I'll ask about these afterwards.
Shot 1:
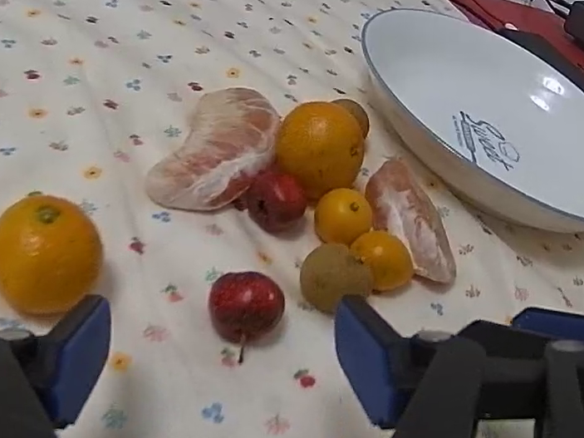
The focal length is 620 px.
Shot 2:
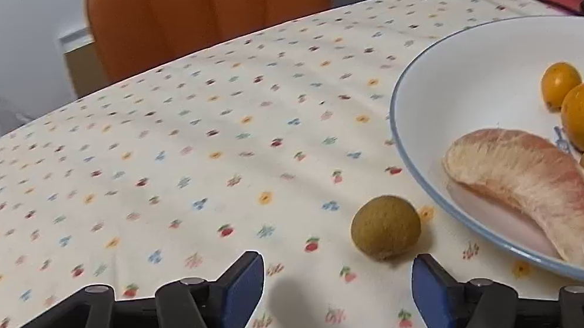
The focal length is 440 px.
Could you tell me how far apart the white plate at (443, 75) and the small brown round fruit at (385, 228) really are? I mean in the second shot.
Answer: 4.1 in
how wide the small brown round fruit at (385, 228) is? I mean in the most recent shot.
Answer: 1.1 in
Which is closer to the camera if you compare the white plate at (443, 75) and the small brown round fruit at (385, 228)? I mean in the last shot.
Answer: the small brown round fruit
